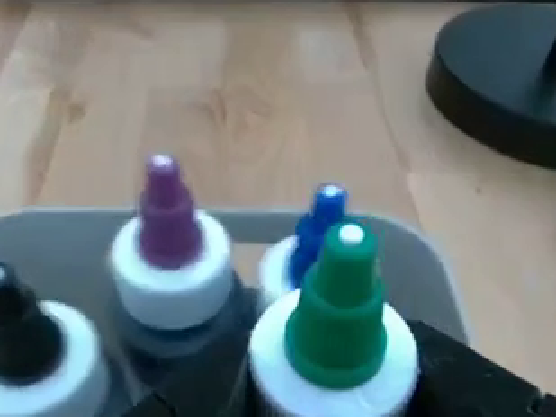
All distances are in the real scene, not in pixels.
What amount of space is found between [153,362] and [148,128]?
8.61 inches

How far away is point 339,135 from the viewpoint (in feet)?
1.107

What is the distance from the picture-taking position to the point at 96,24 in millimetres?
419

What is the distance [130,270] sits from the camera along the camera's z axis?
128 millimetres

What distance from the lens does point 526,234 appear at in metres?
0.287

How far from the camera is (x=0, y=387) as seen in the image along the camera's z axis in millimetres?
107

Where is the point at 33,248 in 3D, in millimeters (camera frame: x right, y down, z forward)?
(-69, 12, 165)

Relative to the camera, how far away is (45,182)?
0.972 feet

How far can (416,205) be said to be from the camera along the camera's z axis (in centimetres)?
29.8

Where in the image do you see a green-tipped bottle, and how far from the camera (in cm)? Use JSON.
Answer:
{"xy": [333, 349], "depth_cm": 7.9}

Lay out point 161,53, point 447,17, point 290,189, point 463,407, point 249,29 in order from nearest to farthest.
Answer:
point 463,407 < point 290,189 < point 161,53 < point 249,29 < point 447,17

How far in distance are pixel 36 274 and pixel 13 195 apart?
0.139m

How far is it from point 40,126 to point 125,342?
0.756 feet

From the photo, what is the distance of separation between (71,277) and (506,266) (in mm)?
194

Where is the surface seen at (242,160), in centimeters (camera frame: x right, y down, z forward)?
(-1.9, -2.5, 31.7)

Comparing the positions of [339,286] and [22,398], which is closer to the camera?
[339,286]

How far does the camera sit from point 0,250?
160mm

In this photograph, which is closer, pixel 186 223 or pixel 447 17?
pixel 186 223
